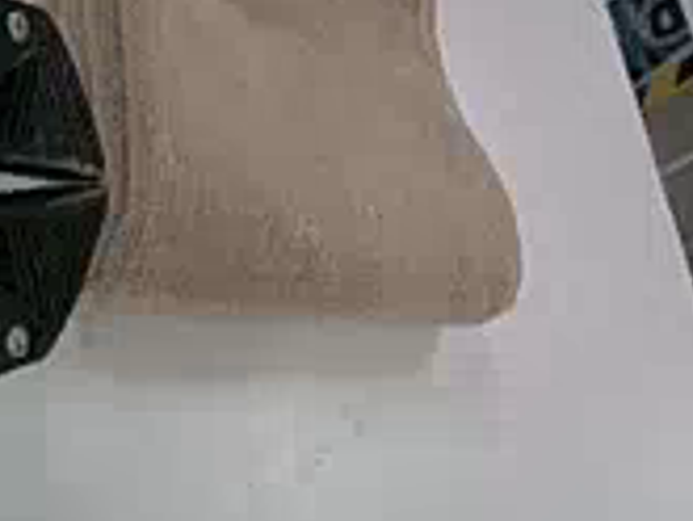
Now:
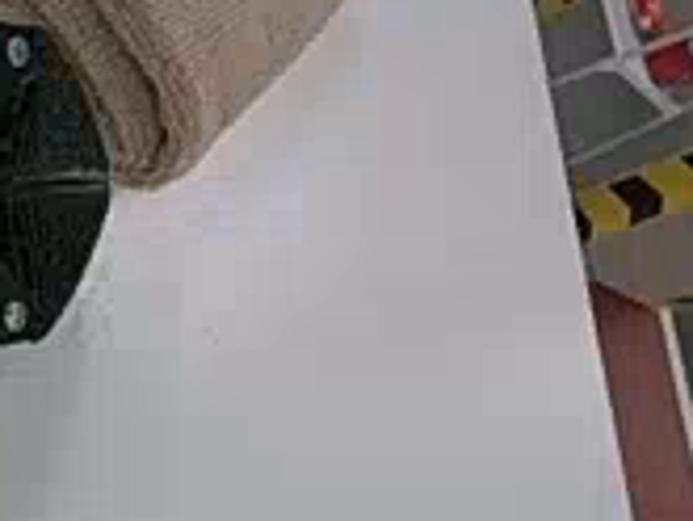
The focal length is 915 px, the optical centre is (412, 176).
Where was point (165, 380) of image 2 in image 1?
[417, 466]
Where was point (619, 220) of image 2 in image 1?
out of view
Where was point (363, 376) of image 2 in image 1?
[548, 457]
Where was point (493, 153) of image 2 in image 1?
[627, 268]
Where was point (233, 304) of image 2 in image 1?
[452, 409]
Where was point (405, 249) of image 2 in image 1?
[567, 356]
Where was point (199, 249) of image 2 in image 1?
[426, 371]
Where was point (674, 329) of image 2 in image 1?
out of view
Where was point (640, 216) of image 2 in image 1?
out of view
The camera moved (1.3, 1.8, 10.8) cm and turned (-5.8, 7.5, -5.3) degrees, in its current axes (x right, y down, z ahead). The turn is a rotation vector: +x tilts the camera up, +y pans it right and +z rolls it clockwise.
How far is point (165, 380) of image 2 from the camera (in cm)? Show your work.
In image 1: (417, 466)
Lens distortion: small
Corrected for the turn = (417, 466) rotated by (5.8, -7.5, 5.3) degrees = (276, 363)
Shift in x = 276 - 165 = 111 px
Pixels from centre = 276 - 412 = -136 px
Depth = (focal length · move right - pixels from centre · move ahead) / shift = (915 · 1.3 - (-136) · 10.8) / 111 = (1189.5 - (-1468.8)) / 111 = 2658.3 / 111 = 23.9 cm
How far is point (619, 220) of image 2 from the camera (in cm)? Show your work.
In image 1: out of view, so can't triangulate
Depth by eye ≈ 221.9 cm
